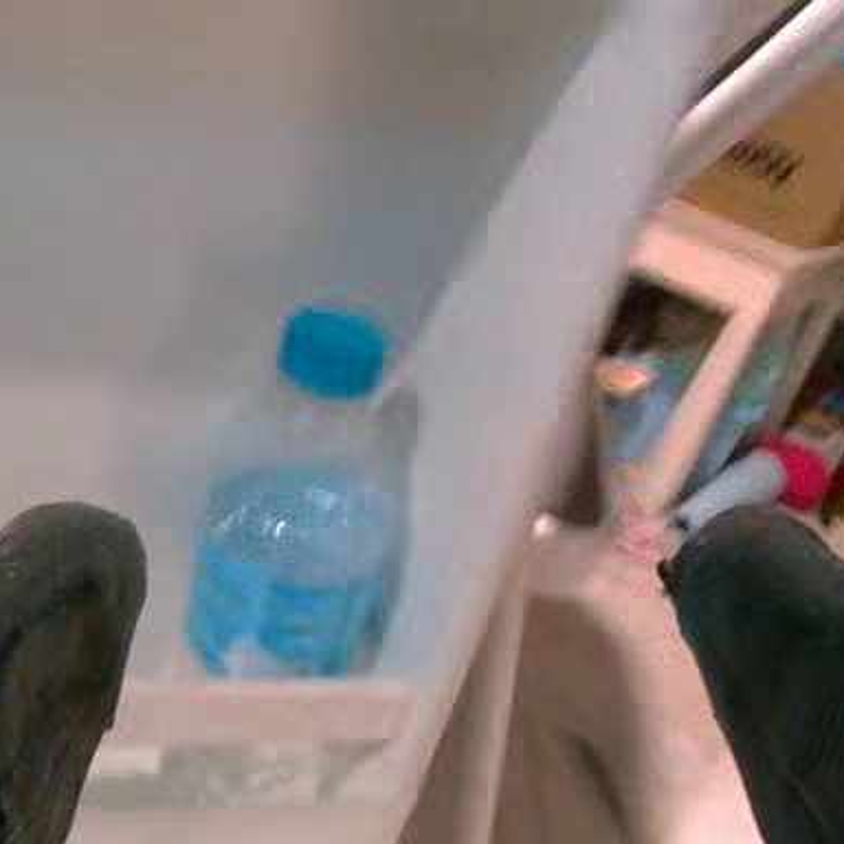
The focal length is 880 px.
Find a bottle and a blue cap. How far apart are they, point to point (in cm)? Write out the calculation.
Bottle: pixel (300, 543), depth ≈ 23.9 cm
Blue cap: pixel (335, 350), depth ≈ 22.1 cm
Offset in the image plane ≈ 5.0 cm
Depth offset = 23.9 − 22.1 = 1.8 cm
Straight-line distance = √(offset in the image plane² + depth offset²) = √(5.0² + 1.8²) = 5.3 cm
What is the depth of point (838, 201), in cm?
113.0
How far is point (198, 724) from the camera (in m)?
0.251
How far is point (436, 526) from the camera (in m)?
0.246
